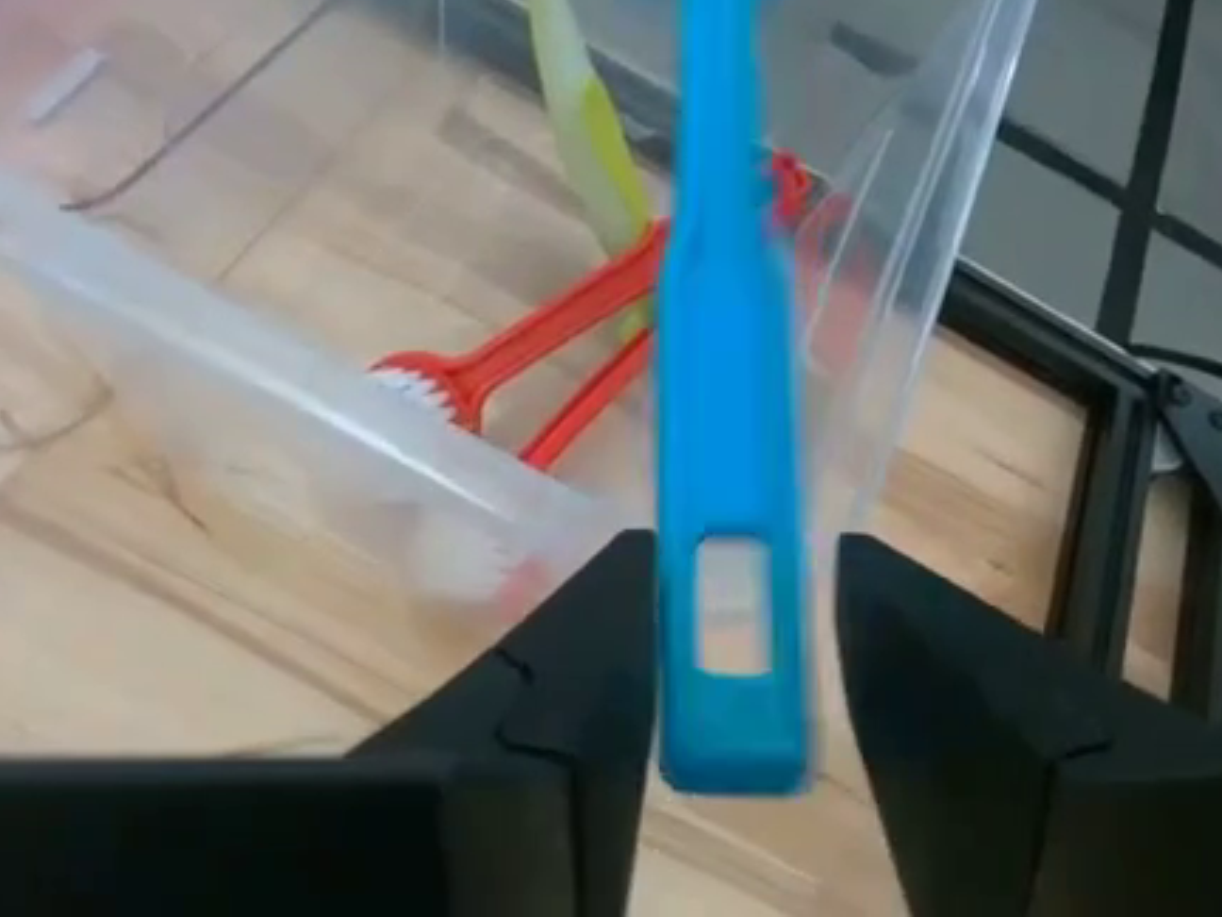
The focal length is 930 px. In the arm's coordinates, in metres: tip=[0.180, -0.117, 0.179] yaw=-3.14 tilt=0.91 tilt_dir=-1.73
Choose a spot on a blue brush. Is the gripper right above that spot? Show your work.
Blue brush: at (722, 324)
Where the gripper would land: (749, 566)
Offset right in the image ≈ -0.005 m
Offset up in the image ≈ 0.027 m
Image right, in the arm's axes = (cos(yaw), sin(yaw)) = (cos(-3.14), sin(-3.14)) = (-1.000, -0.002)
Image up, in the arm's axes = (-sin(yaw), cos(yaw)) = (0.002, -1.000)
Move = offset right × image right + offset up × image up = -0.005 × (-1.000, -0.002) + 0.027 × (0.002, -1.000) = (0.005, -0.027) m
Goal = tip + move = (0.180, -0.117) + (0.005, -0.027) = (0.185, -0.144) m
Length of the move = √(0.005² + (-0.027)²) = 0.027 m
Lined up (within 0.02 m)? 0.027 ≥ 0.02, so no
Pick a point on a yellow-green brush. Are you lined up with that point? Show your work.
Yellow-green brush: at (575, 111)
Where the gripper would land: (749, 566)
Offset right in the image ≈ -0.018 m
Offset up in the image ≈ 0.185 m
Image right, in the arm's axes = (cos(yaw), sin(yaw)) = (cos(-3.14), sin(-3.14)) = (-1.000, -0.002)
Image up, in the arm's axes = (-sin(yaw), cos(yaw)) = (0.002, -1.000)
Move = offset right × image right + offset up × image up = -0.018 × (-1.000, -0.002) + 0.185 × (0.002, -1.000) = (0.018, -0.185) m
Goal = tip + move = (0.180, -0.117) + (0.018, -0.185) = (0.198, -0.302) m
Length of the move = √(0.018² + (-0.185)²) = 0.186 m
Lined up (within 0.02 m)? 0.186 ≥ 0.02, so no
